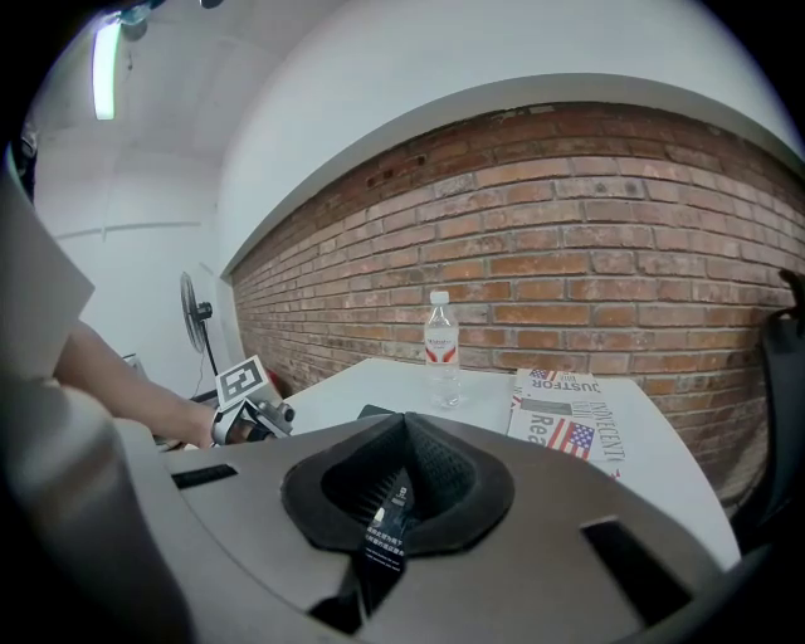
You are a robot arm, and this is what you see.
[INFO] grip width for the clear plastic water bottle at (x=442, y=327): 57 millimetres
